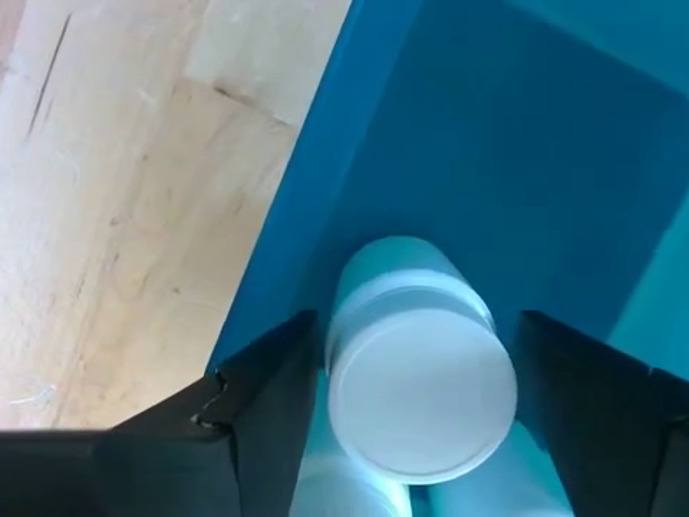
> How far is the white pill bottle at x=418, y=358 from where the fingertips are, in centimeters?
2.4 centimeters
